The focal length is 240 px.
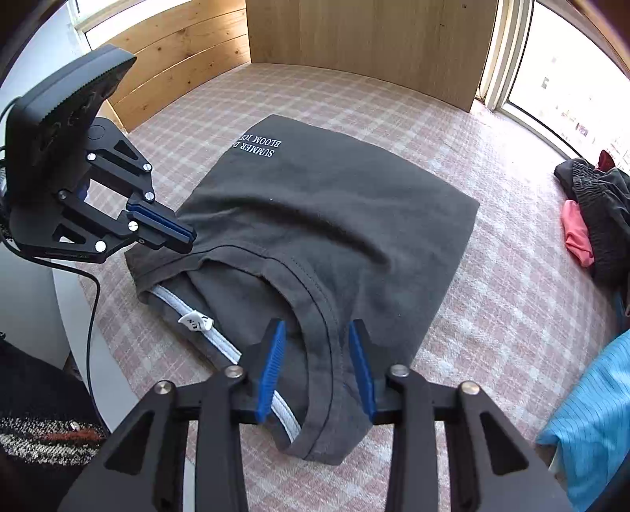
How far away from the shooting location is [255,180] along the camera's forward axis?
20.9cm

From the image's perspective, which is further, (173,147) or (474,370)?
(173,147)

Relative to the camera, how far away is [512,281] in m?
0.198

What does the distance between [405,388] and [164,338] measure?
0.213 meters

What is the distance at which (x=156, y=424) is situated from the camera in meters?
0.047

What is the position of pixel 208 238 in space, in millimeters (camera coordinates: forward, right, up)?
(194, -92, 20)

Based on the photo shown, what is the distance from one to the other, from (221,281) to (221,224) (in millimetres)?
51

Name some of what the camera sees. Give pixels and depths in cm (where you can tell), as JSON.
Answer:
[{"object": "bright blue garment", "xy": [591, 413]}, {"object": "dark grey T-shirt", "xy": [335, 220], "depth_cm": 19.2}, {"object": "wooden panel", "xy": [354, 39]}]

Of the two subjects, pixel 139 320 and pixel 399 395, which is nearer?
pixel 399 395

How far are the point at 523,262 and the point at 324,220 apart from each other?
235 millimetres

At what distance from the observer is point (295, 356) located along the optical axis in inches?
6.27

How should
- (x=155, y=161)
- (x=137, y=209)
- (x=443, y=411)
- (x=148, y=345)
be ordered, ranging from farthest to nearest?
(x=155, y=161) → (x=148, y=345) → (x=137, y=209) → (x=443, y=411)

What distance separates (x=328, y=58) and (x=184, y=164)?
0.394 meters

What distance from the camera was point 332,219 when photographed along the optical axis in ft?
0.630

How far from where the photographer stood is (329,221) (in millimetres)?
193

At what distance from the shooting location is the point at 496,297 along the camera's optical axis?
7.64 inches

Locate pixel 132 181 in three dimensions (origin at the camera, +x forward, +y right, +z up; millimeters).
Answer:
(129, -130, 56)

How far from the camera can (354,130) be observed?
0.302 metres
